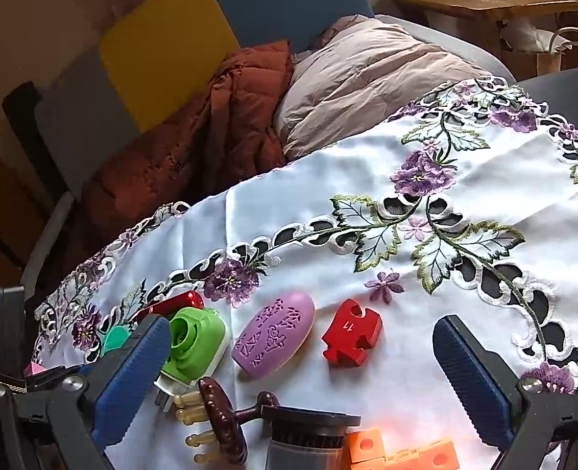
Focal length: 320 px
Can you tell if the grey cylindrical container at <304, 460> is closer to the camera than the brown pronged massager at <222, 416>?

Yes

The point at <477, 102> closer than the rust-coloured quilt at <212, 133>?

Yes

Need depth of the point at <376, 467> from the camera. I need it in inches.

5.3 inches

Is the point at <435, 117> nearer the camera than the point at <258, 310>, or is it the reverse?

The point at <258, 310>

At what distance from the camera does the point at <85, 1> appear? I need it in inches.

27.6 inches

